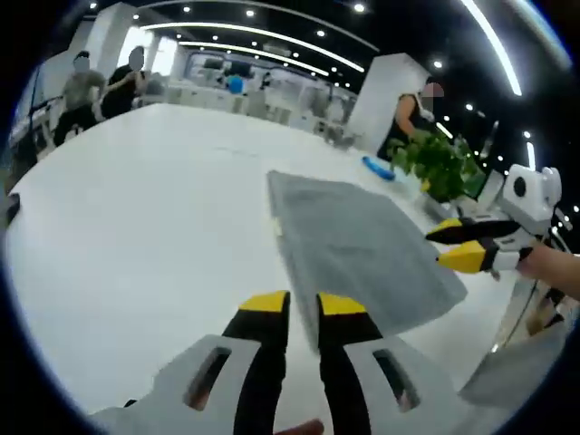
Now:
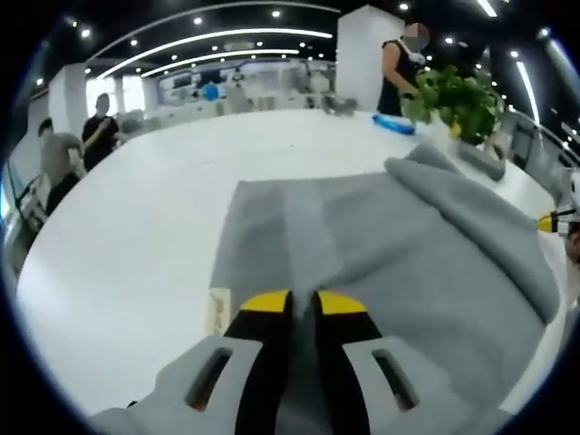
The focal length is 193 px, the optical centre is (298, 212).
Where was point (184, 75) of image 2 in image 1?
[217, 58]
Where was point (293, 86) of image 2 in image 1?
[309, 105]
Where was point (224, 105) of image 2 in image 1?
[242, 102]
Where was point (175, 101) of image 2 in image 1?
[199, 79]
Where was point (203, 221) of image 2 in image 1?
[214, 186]
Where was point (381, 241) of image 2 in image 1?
[317, 229]
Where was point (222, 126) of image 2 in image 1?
[237, 124]
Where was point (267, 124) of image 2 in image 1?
[274, 136]
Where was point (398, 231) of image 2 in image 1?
[331, 229]
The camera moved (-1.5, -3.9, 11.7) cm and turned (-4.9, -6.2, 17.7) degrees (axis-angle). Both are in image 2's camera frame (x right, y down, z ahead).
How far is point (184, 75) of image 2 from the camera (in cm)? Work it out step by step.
Same point in image 1: (217, 58)
Lens distortion: too large to triangulate
Estimated depth: about 332.4 cm
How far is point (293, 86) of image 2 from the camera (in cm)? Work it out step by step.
Same point in image 1: (309, 105)
Lens distortion: too large to triangulate
Estimated depth: about 277.0 cm
